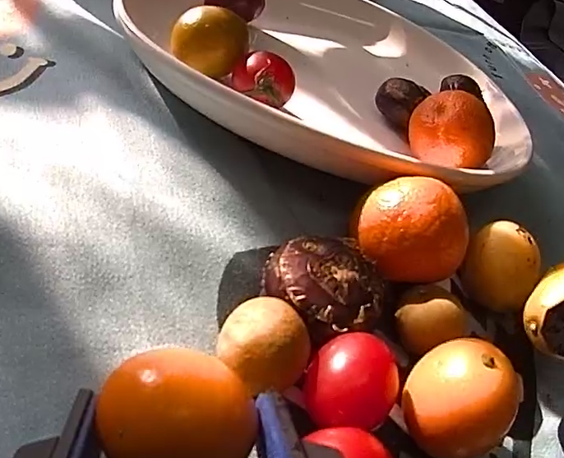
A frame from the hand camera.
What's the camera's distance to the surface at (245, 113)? around 190 millimetres
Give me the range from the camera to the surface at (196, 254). around 170 millimetres
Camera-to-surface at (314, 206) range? around 212 millimetres
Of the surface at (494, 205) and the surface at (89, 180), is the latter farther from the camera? nope
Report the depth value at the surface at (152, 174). around 193 millimetres
